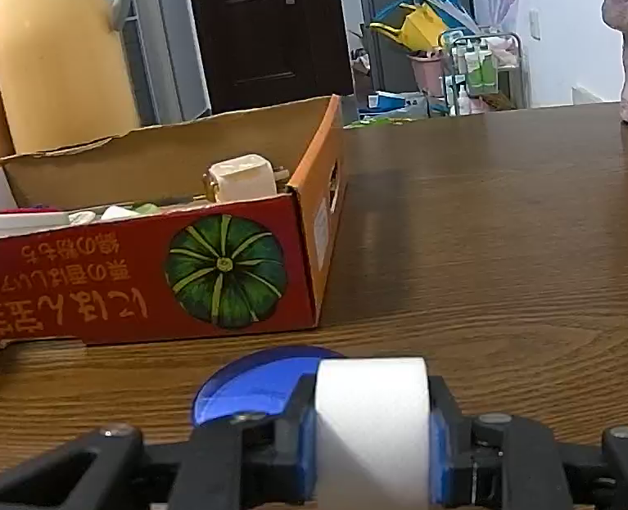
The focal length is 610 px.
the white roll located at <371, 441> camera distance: 4 in
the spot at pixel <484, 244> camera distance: 14 in
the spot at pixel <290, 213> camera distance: 10 in
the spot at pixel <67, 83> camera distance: 22 in
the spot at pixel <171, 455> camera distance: 4 in
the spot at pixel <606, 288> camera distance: 11 in
